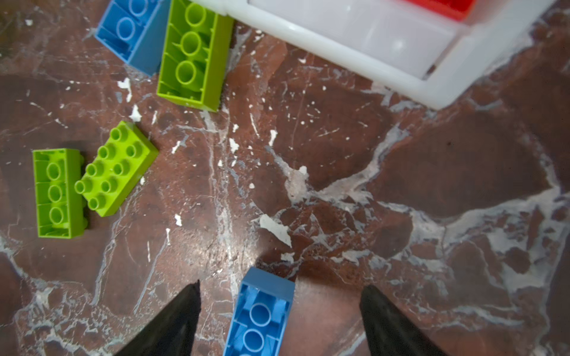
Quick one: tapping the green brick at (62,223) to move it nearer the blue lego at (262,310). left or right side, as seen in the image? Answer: Left.
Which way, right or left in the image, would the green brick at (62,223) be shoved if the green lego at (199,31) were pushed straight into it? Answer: Left.
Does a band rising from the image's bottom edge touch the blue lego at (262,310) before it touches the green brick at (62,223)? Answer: Yes.
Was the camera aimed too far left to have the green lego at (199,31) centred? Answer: No.
